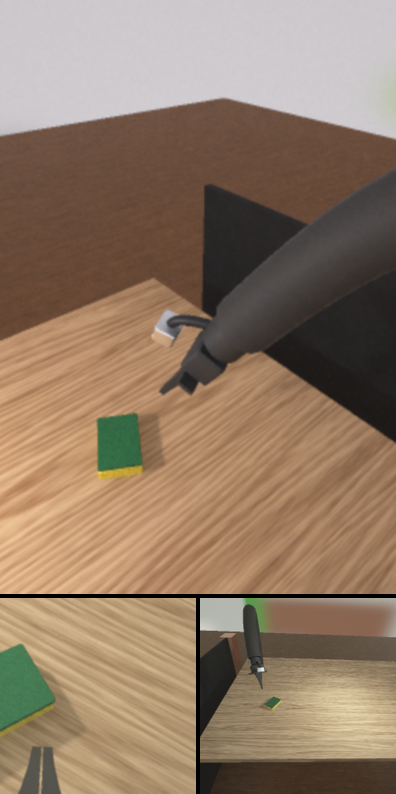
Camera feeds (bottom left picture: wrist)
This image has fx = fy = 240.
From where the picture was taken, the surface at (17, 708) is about 188mm away.
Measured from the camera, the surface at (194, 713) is 260mm away.
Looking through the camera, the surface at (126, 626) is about 276mm away.
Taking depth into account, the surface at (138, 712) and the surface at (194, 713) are 58mm apart.
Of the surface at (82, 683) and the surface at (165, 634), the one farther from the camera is the surface at (165, 634).
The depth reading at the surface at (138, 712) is 244mm.
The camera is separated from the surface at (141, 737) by 236mm.
